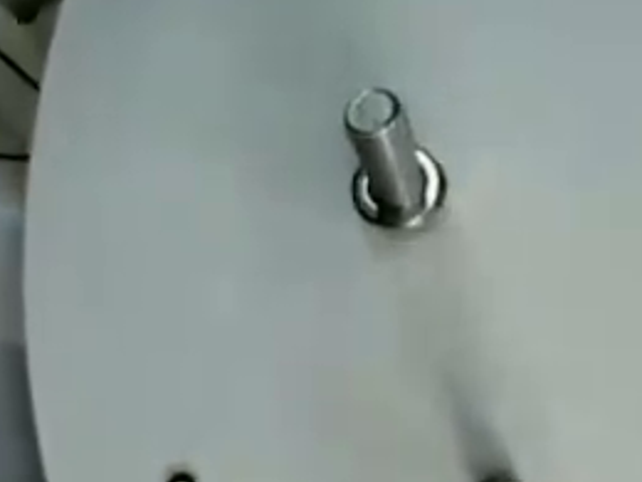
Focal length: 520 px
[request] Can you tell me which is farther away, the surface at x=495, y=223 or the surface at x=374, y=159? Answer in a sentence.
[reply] Depth comparison of the surface at x=495, y=223 and the surface at x=374, y=159: the farther is the surface at x=495, y=223.
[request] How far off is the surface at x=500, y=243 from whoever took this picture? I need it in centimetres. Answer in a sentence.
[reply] The range from the camera to the surface at x=500, y=243 is 19.6 cm.
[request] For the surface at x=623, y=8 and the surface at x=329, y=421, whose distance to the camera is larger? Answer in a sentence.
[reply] Measured from the camera, the farther of the surface at x=623, y=8 and the surface at x=329, y=421 is the surface at x=623, y=8.
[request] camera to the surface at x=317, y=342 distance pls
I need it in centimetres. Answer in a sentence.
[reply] In camera coordinates, the surface at x=317, y=342 has a depth of 20.5 cm.
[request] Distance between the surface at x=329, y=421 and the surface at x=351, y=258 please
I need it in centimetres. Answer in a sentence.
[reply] The estimated distance from the surface at x=351, y=258 to the surface at x=329, y=421 is 6.5 cm.
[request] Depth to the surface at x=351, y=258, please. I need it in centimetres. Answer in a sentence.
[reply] Measured from the camera, the surface at x=351, y=258 is 21.3 cm away.
